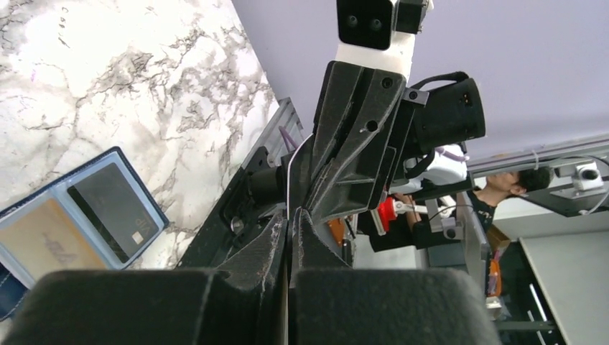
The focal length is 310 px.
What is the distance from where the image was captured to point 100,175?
287 mm

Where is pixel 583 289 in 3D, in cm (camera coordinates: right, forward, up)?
(238.8, 266.5, -97.7)

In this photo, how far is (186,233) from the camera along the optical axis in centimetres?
38.8

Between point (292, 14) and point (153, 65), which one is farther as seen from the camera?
point (292, 14)

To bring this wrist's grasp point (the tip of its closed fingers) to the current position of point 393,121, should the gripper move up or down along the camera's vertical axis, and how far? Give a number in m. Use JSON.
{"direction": "up", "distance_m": 0.058}

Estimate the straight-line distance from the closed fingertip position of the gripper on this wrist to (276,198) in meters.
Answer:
0.36

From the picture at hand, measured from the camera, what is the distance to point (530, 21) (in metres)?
0.56

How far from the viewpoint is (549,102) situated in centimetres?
64.4

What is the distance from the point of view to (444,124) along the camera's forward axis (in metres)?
0.28

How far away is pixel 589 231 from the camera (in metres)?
2.97

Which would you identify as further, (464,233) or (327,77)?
(464,233)

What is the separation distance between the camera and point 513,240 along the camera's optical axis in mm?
3163

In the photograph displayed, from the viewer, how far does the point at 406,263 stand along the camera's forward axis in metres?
2.49

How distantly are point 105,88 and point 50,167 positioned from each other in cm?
10.4

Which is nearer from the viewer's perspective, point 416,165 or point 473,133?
point 473,133

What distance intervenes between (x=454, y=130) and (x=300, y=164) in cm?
16.1

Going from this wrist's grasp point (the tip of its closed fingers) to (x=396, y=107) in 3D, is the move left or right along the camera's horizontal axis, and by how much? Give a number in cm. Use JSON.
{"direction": "right", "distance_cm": 6.9}

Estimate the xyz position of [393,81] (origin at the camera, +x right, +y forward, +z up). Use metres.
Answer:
(0.058, 0.209, 0.064)

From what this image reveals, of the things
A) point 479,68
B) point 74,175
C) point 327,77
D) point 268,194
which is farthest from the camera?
point 479,68

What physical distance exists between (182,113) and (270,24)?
0.35 meters

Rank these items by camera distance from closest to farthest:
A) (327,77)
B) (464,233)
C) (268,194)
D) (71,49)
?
(327,77) → (71,49) → (268,194) → (464,233)

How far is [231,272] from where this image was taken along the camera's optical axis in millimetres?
73

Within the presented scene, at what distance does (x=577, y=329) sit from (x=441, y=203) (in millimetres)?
2647

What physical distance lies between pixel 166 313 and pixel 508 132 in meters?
0.82

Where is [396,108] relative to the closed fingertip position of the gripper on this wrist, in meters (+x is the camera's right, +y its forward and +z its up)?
(0.069, 0.066, 0.065)

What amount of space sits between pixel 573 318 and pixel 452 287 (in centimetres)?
350.4

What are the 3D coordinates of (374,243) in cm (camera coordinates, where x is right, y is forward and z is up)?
(34.7, 161.1, -34.7)
